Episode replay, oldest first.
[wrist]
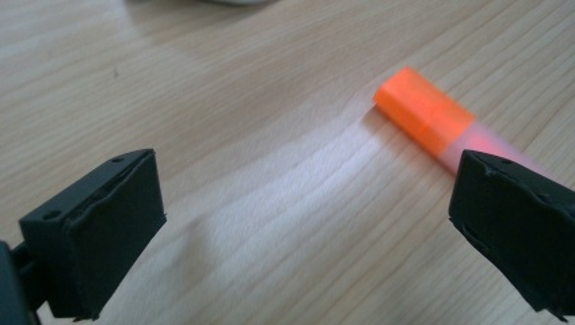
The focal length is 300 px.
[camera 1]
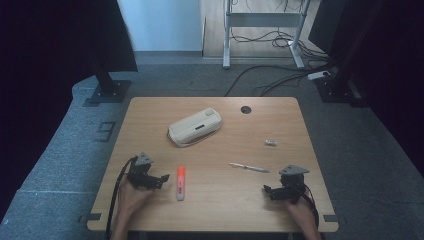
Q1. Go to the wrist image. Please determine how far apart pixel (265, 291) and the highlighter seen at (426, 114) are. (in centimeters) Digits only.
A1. 10.1

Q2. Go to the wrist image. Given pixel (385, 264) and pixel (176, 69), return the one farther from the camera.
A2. pixel (176, 69)

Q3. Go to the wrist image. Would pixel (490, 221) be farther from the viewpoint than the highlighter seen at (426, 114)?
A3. No.

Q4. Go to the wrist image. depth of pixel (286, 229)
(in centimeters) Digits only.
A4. 12.1

